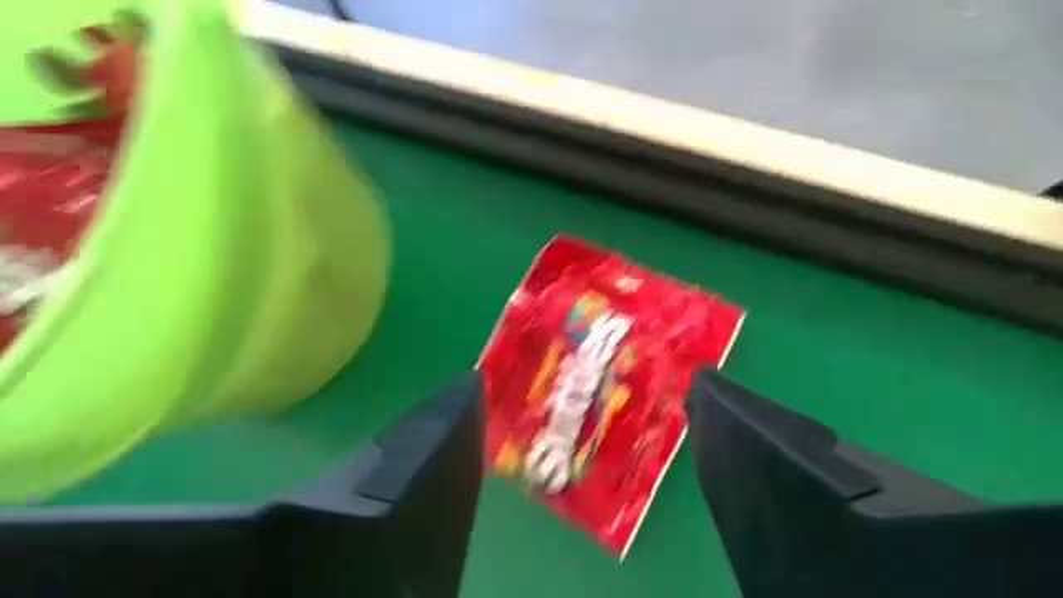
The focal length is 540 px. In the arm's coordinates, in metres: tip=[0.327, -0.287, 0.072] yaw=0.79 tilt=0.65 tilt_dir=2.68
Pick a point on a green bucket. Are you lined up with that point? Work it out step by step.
Green bucket: pixel (185, 283)
Spot straight below the gripper: (622, 410)
Error right in the picture ≈ -0.073 m
Error up in the picture ≈ 0.019 m
Picture right, in the arm's axes = (cos(yaw), sin(yaw)) = (cos(0.79), sin(0.79)) = (0.704, 0.710)
Picture up, in the arm's axes = (-sin(yaw), cos(yaw)) = (-0.710, 0.704)
Move = error right × picture right + error up × picture up = -0.073 × (0.704, 0.710) + 0.019 × (-0.710, 0.704) = (-0.065, -0.038) m
New position = tip + move = (0.327, -0.287) + (-0.065, -0.038) = (0.262, -0.325) m
Length of the move = √((-0.065)² + (-0.038)²) = 0.075 m
Lined up (within 0.02 m)? 0.075 ≥ 0.02, so no
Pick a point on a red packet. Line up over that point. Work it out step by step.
Red packet: pixel (607, 386)
Spot straight below the gripper: (622, 410)
Error right in the picture ≈ -0.005 m
Error up in the picture ≈ 0.008 m
Picture right, in the arm's axes = (cos(yaw), sin(yaw)) = (cos(0.79), sin(0.79)) = (0.704, 0.710)
Picture up, in the arm's axes = (-sin(yaw), cos(yaw)) = (-0.710, 0.704)
Move = error right × picture right + error up × picture up = -0.005 × (0.704, 0.710) + 0.008 × (-0.710, 0.704) = (-0.009, 0.002) m
New position = tip + move = (0.327, -0.287) + (-0.009, 0.002) = (0.318, -0.285) m
Length of the move = √((-0.009)² + 0.002²) = 0.009 m
Lined up before the move (within 0.02 m)? 0.009 < 0.02, so yes
